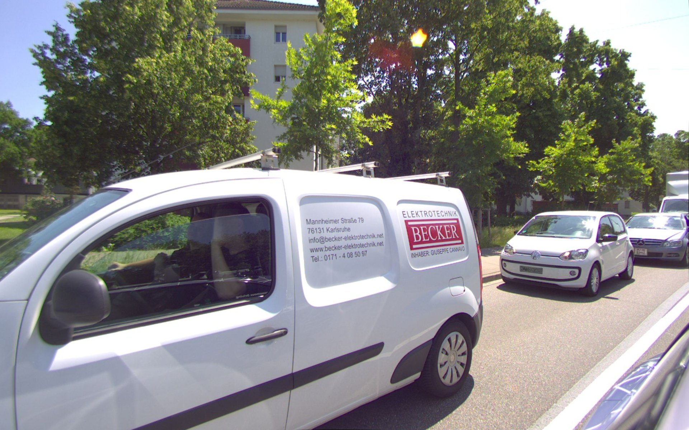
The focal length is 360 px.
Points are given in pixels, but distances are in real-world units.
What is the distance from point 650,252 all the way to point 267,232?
11927mm

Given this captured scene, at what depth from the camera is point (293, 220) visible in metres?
2.02

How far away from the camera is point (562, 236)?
673cm

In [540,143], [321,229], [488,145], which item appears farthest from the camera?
[540,143]

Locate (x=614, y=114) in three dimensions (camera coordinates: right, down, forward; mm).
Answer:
(24068, -8149, 31275)

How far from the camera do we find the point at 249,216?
225 cm

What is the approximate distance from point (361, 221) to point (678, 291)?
7.32 m

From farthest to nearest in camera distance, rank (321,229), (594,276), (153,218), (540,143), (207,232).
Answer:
(540,143)
(594,276)
(321,229)
(207,232)
(153,218)

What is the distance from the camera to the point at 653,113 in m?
31.4

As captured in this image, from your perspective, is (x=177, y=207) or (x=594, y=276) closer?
(x=177, y=207)

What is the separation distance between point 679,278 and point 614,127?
29.8 meters

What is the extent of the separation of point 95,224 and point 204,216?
0.43 metres

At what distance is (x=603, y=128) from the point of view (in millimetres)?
32602

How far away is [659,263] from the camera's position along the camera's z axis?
9889 millimetres

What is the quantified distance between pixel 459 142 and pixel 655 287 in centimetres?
800

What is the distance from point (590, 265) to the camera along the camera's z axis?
6.06 meters

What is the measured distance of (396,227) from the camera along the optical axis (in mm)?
2592

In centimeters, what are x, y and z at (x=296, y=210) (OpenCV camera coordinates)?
(-26, 0, 211)

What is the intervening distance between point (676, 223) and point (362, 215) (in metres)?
13.5

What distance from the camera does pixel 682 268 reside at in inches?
359

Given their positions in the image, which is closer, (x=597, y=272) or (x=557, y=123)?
(x=597, y=272)

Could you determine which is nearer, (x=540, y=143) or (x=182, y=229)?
(x=182, y=229)

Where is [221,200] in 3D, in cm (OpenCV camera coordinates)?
(-60, -5, 179)
